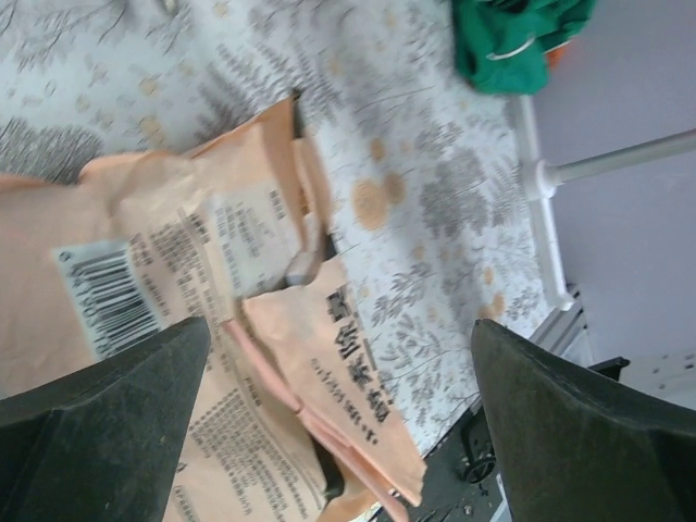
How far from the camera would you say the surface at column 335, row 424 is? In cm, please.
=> 26.3 cm
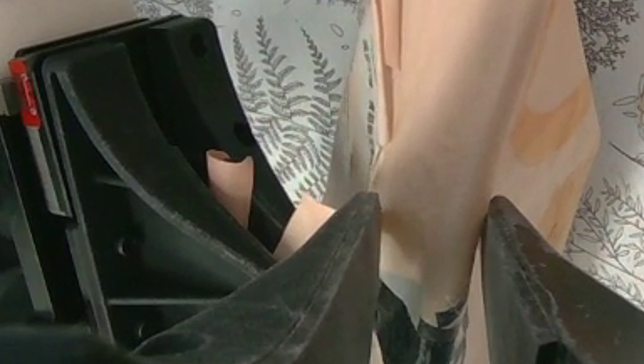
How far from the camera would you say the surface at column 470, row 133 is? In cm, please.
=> 11.3 cm
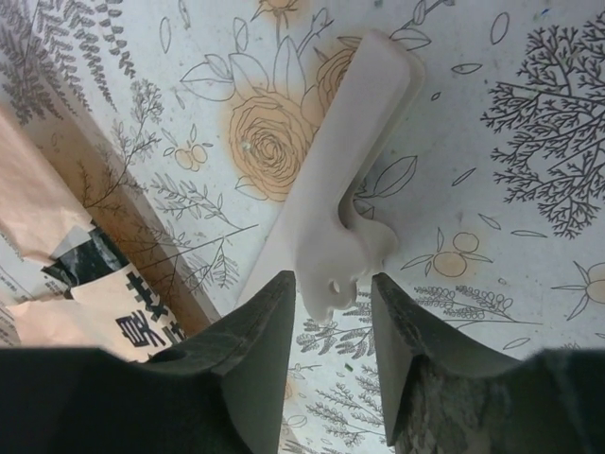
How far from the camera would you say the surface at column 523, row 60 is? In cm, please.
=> 10.1 cm
